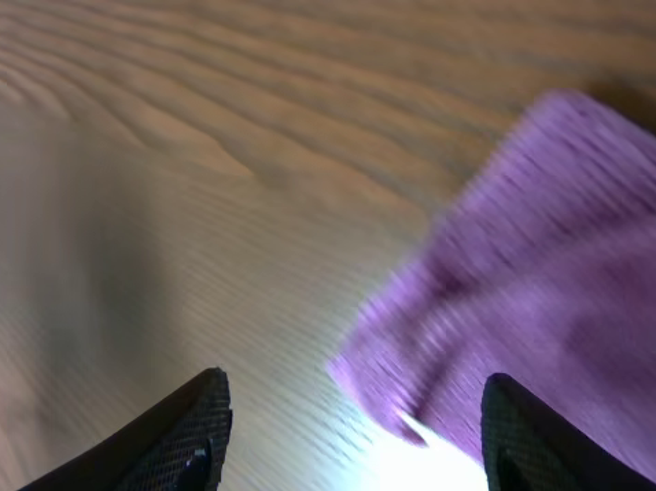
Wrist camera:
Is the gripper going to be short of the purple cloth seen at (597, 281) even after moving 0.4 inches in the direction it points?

Yes

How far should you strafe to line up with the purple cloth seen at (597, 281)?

For the purple cloth seen at (597, 281): 6.1 centimetres right.

